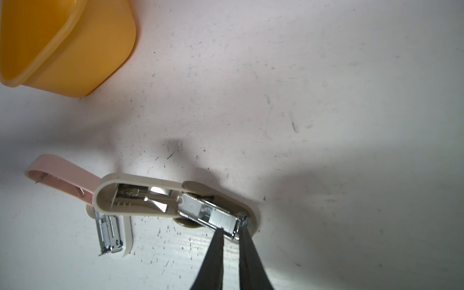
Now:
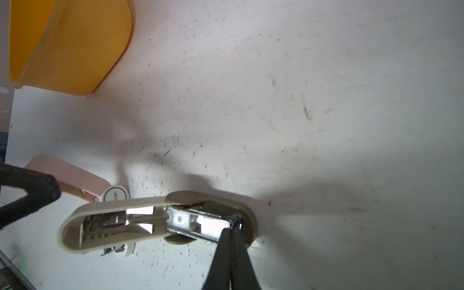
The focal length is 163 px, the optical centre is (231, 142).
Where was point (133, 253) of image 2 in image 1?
[130, 253]
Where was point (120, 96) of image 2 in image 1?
[120, 101]
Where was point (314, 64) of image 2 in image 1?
[300, 90]
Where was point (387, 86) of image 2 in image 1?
[350, 111]
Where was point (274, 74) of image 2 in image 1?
[269, 94]
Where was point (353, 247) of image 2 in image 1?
[327, 229]
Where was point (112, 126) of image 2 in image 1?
[110, 129]
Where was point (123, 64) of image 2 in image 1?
[124, 72]
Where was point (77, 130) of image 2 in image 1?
[65, 132]
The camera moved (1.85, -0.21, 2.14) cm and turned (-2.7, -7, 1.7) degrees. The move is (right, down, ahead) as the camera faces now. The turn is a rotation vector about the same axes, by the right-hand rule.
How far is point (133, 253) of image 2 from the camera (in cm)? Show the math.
Match in image 1: (130, 253)
Lens distortion: small, but non-square pixels can throw off triangulation
Estimated depth ≈ 16.2 cm
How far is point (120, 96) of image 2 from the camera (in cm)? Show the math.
Match in image 1: (120, 101)
Lens distortion: small
Without the rotation = (120, 101) rotated by (2.7, 7, -1.7) degrees = (145, 99)
Disparity in x = 145 − 120 = 25 px
Pixels from centre = 145 − 231 = -86 px
Depth = (focal length × move right − pixels from centre × move ahead) ÷ disparity = (163 × 1.85 − (-86) × 2.14) ÷ 25 = (301.55 − (-184.04)) ÷ 25 = 485.59 ÷ 25 = 19.4 cm
